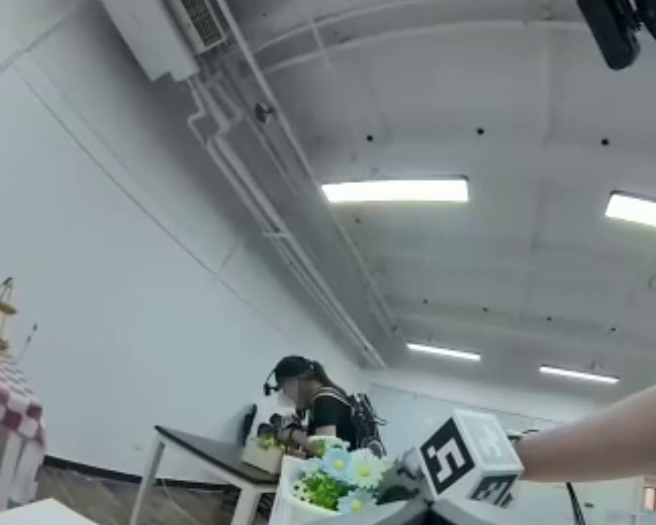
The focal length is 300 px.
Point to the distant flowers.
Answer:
[331, 481]

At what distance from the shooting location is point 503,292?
3.872 meters

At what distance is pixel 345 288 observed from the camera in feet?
16.319

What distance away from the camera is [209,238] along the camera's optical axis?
10.671ft

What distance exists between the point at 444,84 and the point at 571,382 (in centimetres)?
492.2

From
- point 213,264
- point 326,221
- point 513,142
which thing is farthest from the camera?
point 326,221

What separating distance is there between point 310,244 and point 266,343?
1408mm

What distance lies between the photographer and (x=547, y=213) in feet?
8.675

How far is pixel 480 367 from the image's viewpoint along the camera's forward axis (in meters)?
4.758

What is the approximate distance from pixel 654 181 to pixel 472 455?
125.32 inches

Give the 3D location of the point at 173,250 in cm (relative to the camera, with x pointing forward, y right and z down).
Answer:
(293.6, -142.4, -15.7)

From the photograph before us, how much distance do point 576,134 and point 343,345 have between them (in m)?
4.525

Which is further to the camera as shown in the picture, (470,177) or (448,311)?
(448,311)

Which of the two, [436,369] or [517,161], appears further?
[436,369]

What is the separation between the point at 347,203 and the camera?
3950 mm

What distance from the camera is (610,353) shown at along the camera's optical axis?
11.529ft

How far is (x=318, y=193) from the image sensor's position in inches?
145.26

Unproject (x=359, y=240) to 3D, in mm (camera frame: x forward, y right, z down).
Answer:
(4439, 430, -319)
